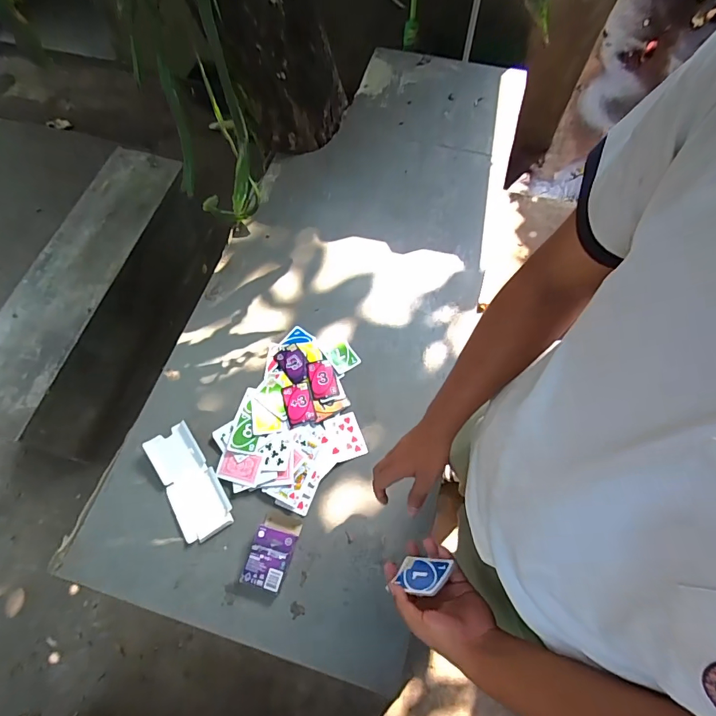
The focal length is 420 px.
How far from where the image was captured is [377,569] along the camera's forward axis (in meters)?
0.725

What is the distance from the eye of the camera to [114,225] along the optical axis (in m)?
1.405

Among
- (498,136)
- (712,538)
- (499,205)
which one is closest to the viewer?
(712,538)

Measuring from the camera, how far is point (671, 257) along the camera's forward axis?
0.767 ft

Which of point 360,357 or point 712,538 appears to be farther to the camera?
point 360,357

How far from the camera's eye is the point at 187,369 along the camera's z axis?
87.2 centimetres

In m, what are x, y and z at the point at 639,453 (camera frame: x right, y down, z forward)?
(0.163, 0.056, 0.244)

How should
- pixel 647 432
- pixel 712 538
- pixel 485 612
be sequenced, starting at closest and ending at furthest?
pixel 712 538 → pixel 647 432 → pixel 485 612

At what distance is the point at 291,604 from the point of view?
70.1cm

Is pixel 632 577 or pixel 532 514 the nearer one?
pixel 632 577

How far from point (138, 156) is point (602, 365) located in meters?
1.721

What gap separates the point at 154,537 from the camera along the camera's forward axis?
2.448 feet

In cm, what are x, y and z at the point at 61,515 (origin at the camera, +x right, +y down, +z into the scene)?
(-97.7, 51.7, 138.2)

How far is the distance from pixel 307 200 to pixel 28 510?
4.396 feet

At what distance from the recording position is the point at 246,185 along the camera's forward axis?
2.701 feet

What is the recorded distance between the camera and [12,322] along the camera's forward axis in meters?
1.251

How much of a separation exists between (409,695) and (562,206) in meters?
1.974

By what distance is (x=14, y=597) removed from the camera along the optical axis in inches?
50.55

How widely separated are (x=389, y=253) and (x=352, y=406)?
0.395 metres

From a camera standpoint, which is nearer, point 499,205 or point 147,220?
point 147,220

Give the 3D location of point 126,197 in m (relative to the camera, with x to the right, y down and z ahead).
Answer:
(-0.797, -0.553, 1.446)

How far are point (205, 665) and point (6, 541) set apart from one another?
2.461ft

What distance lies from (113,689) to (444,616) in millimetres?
1252
